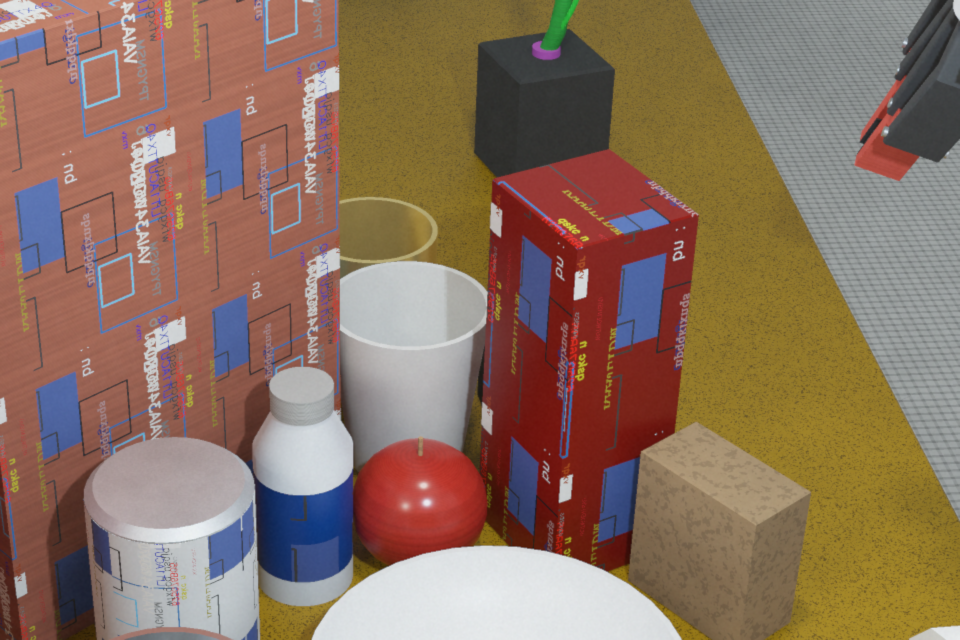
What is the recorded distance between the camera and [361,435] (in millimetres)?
1005

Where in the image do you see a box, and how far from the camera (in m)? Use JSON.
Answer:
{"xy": [580, 350], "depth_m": 0.876}

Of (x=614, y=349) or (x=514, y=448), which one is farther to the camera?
(x=514, y=448)

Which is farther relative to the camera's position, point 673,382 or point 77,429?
point 673,382

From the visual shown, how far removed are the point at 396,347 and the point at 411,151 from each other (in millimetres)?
409

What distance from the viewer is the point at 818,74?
124.02 inches

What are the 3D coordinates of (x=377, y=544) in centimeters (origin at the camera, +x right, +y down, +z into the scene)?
(-5.0, 11.0, 93.4)

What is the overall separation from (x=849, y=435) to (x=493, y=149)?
35.6 cm

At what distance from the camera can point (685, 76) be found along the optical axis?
57.62 inches

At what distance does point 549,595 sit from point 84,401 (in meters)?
0.238

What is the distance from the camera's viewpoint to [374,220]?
1.110m

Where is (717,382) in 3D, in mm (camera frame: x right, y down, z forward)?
(138, 36, 1113)

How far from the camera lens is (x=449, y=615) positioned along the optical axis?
0.912 metres

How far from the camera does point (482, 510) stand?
3.096 feet

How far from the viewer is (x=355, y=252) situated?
44.07 inches

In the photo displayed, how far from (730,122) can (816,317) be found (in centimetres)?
26.6

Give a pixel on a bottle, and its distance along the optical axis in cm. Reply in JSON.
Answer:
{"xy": [303, 492], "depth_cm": 89.8}

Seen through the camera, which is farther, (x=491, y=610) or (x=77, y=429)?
(x=491, y=610)

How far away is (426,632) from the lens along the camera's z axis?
90.5cm
